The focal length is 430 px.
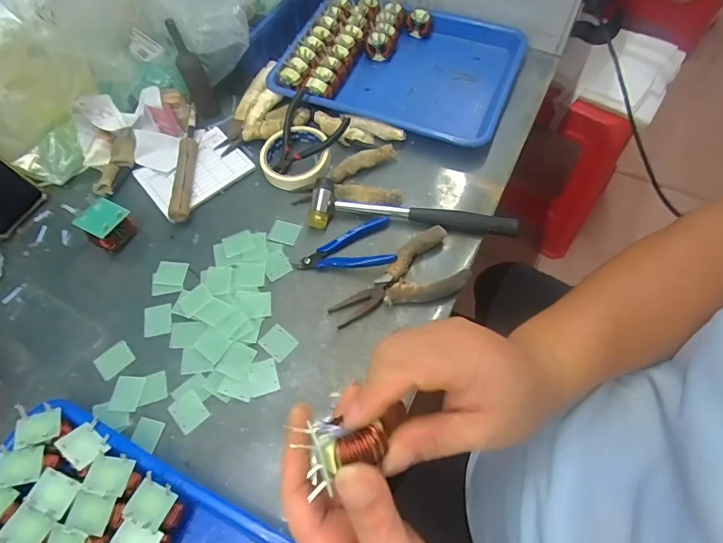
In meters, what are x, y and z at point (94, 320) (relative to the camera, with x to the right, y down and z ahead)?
(-0.308, 0.056, 0.501)

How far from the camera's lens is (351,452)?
0.755 ft

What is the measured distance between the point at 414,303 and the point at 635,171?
4.347 feet

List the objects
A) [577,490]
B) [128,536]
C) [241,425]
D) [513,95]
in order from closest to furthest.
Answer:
1. [577,490]
2. [128,536]
3. [241,425]
4. [513,95]

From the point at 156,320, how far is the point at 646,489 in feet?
1.54

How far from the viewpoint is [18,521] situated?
36.8cm

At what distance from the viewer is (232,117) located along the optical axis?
623 millimetres

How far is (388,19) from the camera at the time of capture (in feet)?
2.14

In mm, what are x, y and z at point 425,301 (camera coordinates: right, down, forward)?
(71, 33, 478)

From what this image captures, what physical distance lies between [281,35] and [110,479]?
61.2 centimetres

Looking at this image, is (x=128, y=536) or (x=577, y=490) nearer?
(x=577, y=490)

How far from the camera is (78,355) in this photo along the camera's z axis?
1.577ft

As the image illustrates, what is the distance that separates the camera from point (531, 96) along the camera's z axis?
0.62 meters

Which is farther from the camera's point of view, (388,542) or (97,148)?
(97,148)

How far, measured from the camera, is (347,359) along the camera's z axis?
18.14 inches

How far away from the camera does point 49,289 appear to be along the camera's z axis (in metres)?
0.52

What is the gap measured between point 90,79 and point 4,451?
0.44 m

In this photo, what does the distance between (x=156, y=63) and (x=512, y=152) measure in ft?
1.63

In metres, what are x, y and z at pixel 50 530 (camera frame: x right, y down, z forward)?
(-0.259, 0.215, 0.366)

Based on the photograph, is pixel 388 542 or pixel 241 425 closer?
pixel 388 542

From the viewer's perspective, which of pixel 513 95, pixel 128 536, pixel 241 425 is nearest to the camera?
pixel 128 536

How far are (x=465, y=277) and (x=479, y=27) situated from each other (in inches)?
16.99

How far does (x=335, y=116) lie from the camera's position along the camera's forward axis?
60.6 cm
